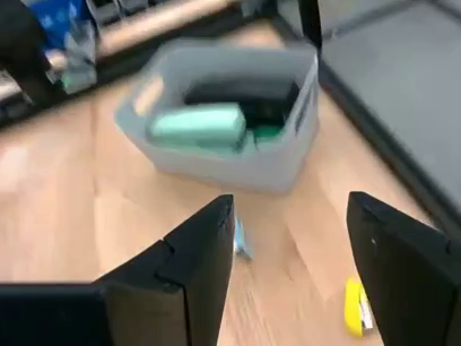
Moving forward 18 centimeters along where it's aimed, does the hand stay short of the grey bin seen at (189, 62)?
Yes.
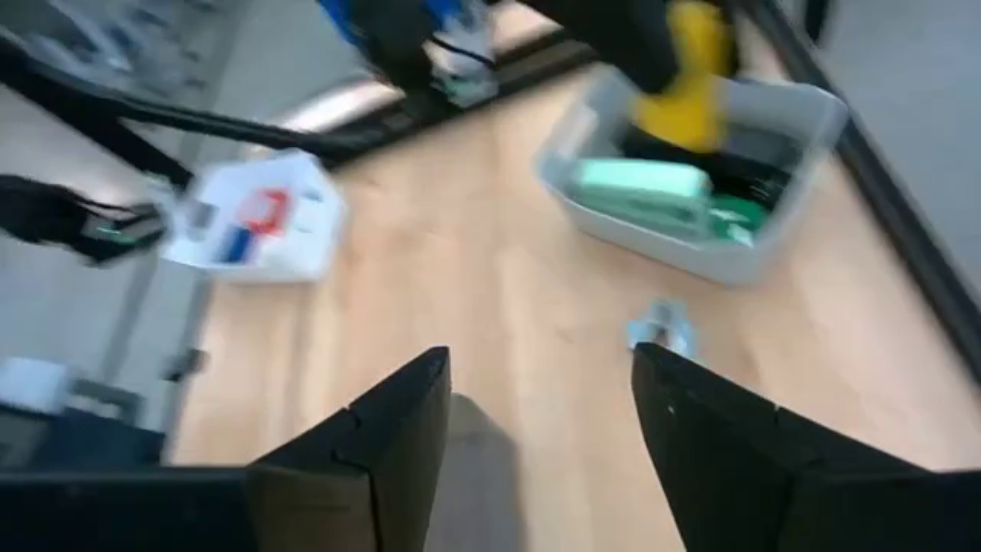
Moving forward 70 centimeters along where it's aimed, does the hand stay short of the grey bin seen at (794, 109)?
No.
